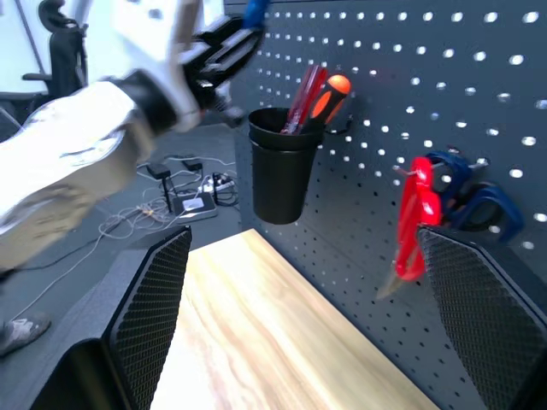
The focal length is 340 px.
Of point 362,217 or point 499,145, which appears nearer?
point 499,145

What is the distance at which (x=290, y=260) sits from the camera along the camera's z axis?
0.597 meters

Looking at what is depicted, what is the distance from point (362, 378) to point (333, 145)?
28.1cm

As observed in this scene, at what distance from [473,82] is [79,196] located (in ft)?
0.908

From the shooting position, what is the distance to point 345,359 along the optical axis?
0.426 metres

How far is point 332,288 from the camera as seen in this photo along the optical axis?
0.500 m

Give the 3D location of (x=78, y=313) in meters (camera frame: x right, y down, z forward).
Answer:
(-0.036, 0.020, 0.063)

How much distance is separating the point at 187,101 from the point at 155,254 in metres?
0.195

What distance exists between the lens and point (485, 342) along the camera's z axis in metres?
0.074

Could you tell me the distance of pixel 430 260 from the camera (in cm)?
10.0

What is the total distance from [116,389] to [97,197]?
0.592ft

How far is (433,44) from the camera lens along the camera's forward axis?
25.4 centimetres

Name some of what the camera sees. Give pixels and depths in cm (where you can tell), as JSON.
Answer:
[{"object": "black plastic cup holder", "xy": [280, 166]}, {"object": "orange-handled screwdriver", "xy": [328, 91], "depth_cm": 31.6}]

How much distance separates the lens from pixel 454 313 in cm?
8.7

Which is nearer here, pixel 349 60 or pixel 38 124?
pixel 38 124

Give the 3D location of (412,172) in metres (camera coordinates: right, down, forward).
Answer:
(0.113, -0.026, 0.262)

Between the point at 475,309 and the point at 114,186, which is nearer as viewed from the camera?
the point at 475,309

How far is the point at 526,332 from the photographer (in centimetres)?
6.2
